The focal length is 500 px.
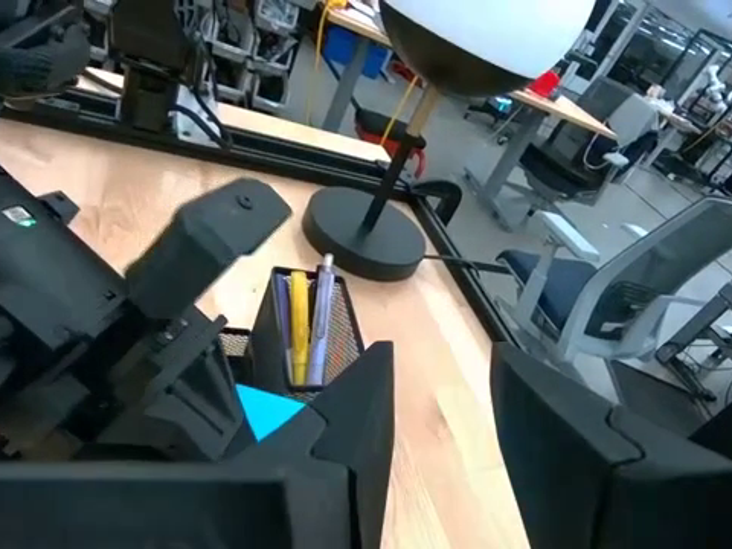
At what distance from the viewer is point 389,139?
94.16 inches

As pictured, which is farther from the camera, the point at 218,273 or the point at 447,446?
the point at 447,446

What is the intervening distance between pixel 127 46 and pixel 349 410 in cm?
54.9

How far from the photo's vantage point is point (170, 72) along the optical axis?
21.00 inches

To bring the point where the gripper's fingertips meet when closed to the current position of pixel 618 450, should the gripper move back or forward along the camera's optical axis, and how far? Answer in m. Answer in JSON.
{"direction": "back", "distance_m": 0.050}

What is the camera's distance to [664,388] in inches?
86.91

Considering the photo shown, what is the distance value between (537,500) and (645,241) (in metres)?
1.49

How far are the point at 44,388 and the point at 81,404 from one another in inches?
0.53

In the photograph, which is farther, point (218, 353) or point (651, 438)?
point (218, 353)

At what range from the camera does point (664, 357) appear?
2.42 m

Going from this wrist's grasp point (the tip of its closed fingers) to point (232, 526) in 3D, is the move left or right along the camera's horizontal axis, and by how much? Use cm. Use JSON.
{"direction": "left", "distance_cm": 2.6}

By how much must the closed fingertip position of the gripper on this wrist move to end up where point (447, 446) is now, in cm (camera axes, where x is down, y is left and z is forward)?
(12.5, -5.2, 29.8)

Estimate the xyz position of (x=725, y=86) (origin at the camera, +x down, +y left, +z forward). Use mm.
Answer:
(-1863, -3552, 4626)

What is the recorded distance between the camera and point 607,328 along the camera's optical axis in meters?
1.53

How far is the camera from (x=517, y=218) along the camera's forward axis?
307.0 cm

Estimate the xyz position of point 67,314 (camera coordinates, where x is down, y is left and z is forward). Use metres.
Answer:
(0.013, 0.095, 0.161)

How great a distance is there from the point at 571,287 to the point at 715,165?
4.37 meters

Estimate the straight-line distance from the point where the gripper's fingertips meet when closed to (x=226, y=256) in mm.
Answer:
62

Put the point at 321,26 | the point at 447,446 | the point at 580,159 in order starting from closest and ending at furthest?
the point at 447,446 → the point at 321,26 → the point at 580,159

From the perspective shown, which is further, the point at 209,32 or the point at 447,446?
the point at 209,32

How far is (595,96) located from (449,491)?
333.0 centimetres

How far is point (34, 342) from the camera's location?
152mm

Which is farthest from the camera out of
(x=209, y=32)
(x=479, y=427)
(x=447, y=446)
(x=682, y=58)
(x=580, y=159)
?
(x=682, y=58)

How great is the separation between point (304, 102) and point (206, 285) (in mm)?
2930

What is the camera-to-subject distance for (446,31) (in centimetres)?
39.6

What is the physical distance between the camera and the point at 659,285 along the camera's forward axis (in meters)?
1.52

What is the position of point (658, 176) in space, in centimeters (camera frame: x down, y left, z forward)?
(-105.7, -314.1, 508.7)
